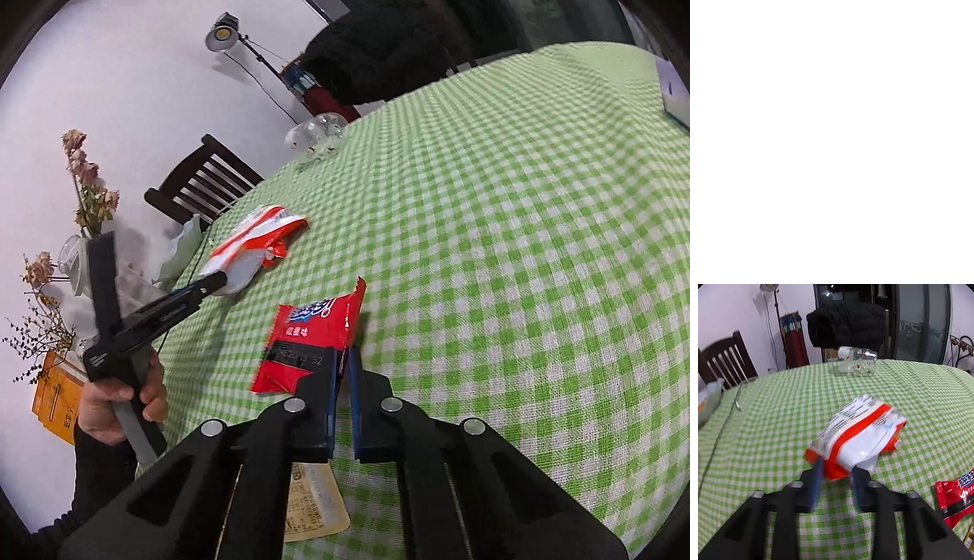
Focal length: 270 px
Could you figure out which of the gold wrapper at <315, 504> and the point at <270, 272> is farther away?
point at <270, 272>
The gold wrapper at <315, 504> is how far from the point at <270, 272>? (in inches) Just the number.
9.0
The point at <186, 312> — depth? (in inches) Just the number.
8.2
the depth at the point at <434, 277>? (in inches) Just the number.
5.9
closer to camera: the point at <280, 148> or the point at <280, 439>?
point at <280, 439>
